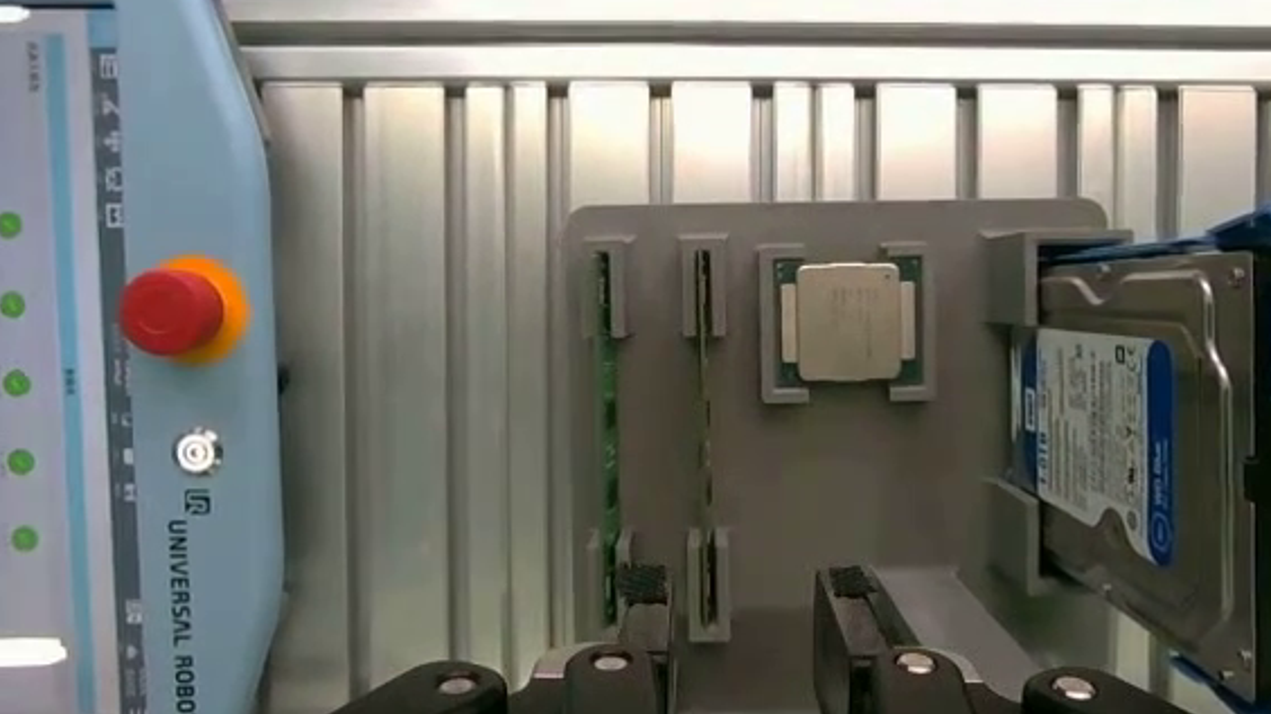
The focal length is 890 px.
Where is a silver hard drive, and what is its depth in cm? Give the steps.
Location: (1136, 460)
Endpoints: (1139, 260), (1139, 618)
Apparent size = 618 - 260 = 358 px
Real size ~ 9.8 cm
Depth = focal length * real size / apparent size = 890 * 9.8 / 358 = 24.4 cm
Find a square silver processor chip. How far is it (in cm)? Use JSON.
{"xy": [846, 320], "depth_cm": 32.6}
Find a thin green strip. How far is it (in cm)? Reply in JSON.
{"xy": [706, 438], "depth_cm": 33.2}
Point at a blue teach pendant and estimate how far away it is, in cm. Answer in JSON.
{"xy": [122, 375], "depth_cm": 30.9}
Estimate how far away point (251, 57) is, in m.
0.341
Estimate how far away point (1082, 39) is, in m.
0.351
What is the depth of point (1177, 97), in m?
0.350
